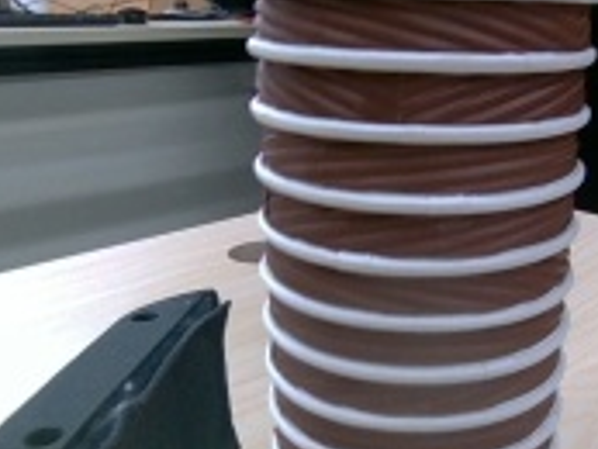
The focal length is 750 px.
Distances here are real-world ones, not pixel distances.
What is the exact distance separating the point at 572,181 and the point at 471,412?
6.4cm

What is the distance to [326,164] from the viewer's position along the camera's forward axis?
0.174 meters

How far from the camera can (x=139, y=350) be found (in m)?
0.087

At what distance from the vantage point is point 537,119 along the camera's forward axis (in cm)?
16.7

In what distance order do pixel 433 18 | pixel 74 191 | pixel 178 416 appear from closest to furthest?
1. pixel 178 416
2. pixel 433 18
3. pixel 74 191

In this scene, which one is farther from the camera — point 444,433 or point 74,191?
point 74,191

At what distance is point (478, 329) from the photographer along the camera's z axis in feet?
0.578

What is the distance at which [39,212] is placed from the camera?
150.7 centimetres

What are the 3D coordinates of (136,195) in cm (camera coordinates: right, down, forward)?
(-31.5, -5.5, 160.7)

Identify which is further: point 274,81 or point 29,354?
point 29,354

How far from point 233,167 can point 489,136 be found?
1.576 meters

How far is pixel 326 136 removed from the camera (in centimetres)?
17.0

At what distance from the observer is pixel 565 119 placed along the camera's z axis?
17.2 centimetres

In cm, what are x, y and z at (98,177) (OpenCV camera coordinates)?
(-37.4, -8.6, 155.3)

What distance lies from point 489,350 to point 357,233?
0.044m

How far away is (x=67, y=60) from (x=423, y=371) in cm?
119.0

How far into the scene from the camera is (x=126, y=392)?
0.262ft

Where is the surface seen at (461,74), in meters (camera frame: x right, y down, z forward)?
(0.035, -0.032, 0.159)

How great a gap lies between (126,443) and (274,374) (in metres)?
0.137

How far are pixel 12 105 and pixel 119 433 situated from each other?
1459 mm

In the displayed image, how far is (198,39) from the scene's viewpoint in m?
1.402

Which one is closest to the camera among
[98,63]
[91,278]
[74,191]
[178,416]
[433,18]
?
[178,416]

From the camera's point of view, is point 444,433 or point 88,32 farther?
point 88,32
